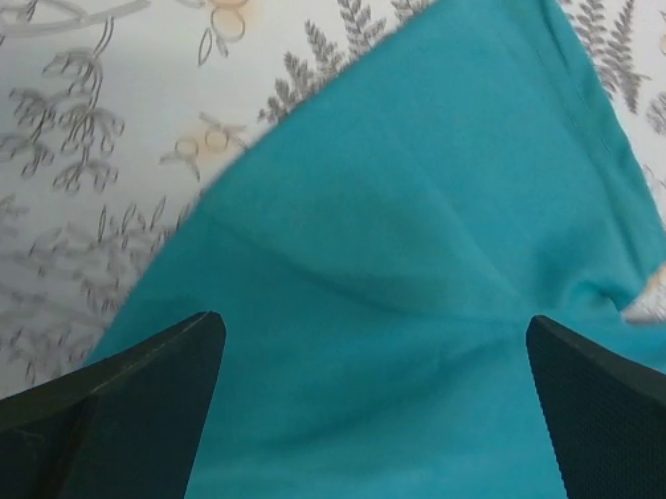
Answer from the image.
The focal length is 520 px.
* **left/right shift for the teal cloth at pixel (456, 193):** Right: 30 millimeters
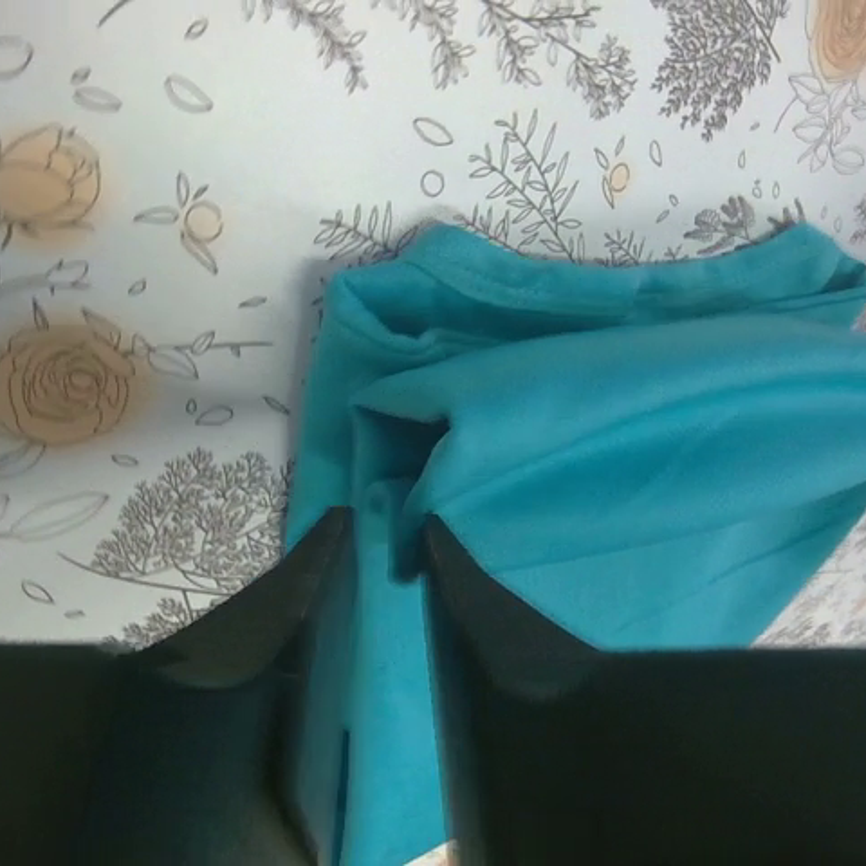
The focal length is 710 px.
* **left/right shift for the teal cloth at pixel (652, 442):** Right: 71 millimeters
